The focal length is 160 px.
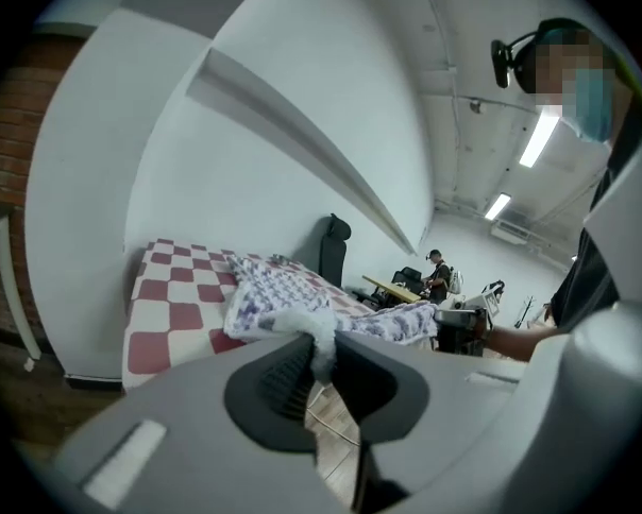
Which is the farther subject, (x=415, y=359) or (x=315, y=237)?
(x=315, y=237)

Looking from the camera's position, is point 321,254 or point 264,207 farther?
point 321,254

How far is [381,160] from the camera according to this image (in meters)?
1.150

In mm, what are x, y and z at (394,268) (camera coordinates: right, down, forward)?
(1593, 248, 3292)

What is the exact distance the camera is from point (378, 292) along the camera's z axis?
88.49 inches

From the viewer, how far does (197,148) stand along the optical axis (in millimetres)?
462

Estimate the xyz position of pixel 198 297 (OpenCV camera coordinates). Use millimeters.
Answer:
(-287, 98, 317)

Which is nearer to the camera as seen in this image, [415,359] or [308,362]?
[415,359]

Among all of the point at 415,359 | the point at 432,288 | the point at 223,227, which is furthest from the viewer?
the point at 432,288

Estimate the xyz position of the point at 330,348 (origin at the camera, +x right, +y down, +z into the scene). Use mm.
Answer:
(6, 61, 98)

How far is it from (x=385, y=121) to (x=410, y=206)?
1463 millimetres

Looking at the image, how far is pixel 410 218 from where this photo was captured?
93.72 inches

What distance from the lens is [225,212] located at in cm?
66.4

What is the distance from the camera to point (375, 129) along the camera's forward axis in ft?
3.123

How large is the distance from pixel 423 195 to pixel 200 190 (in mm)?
3254

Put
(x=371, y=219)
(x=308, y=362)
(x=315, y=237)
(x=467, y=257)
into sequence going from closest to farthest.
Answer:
(x=308, y=362)
(x=315, y=237)
(x=371, y=219)
(x=467, y=257)

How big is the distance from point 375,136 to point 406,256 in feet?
10.819

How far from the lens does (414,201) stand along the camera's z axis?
219.8 centimetres

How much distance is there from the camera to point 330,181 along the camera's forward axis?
1.049 m

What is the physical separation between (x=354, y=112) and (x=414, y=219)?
89.63 inches

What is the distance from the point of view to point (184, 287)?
0.323m

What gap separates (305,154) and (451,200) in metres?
4.229

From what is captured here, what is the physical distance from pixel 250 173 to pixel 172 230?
0.430m
